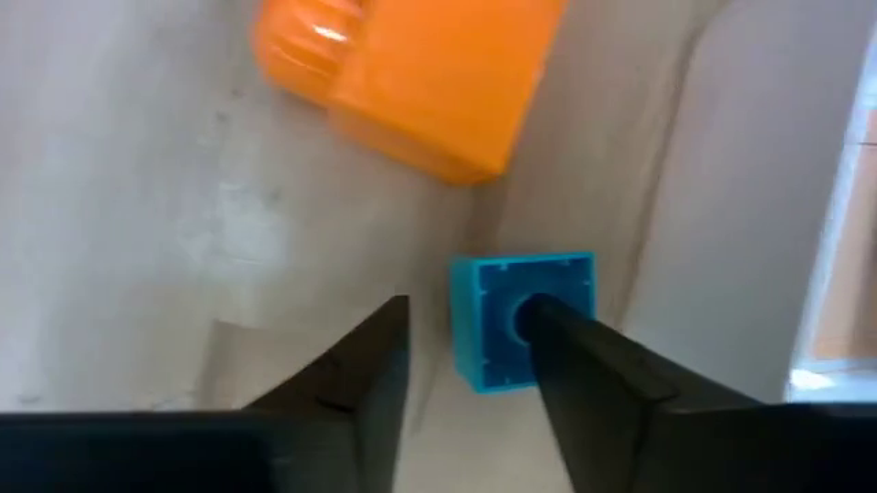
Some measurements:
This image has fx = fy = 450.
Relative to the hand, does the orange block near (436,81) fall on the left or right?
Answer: left
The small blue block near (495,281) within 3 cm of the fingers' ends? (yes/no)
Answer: yes
